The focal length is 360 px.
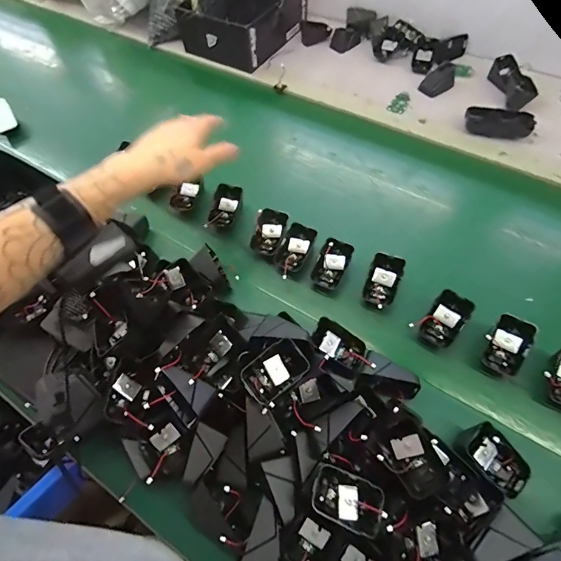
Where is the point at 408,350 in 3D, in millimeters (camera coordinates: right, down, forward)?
(169, 92, 475)

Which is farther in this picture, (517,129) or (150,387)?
(517,129)

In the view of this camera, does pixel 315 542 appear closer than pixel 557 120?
Yes

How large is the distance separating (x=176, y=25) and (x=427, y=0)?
0.57 meters

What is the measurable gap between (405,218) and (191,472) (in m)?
0.46

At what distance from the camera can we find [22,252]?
0.30 meters

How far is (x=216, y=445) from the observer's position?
1.291 feet

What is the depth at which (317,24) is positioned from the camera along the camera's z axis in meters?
0.84

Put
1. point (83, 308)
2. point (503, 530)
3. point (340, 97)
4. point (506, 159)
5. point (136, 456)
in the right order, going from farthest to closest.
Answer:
1. point (340, 97)
2. point (506, 159)
3. point (83, 308)
4. point (136, 456)
5. point (503, 530)

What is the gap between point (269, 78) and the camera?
757 millimetres

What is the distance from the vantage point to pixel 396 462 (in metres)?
0.36

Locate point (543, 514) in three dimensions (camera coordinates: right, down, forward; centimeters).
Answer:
(27.2, 24.2, 37.1)

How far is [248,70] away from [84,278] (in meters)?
0.63

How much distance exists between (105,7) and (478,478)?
1151 millimetres

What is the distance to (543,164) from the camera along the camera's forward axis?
601 millimetres

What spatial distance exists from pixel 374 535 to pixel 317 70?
81.3cm

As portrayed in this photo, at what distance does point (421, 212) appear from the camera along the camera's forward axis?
22.52 inches

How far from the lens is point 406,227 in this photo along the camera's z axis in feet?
1.86

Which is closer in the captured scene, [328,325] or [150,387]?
[150,387]

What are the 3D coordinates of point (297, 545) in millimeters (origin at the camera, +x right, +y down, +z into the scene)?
(18, 269, 364)

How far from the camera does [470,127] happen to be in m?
0.65

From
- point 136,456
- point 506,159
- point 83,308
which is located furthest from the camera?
point 506,159

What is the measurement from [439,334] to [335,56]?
664 mm
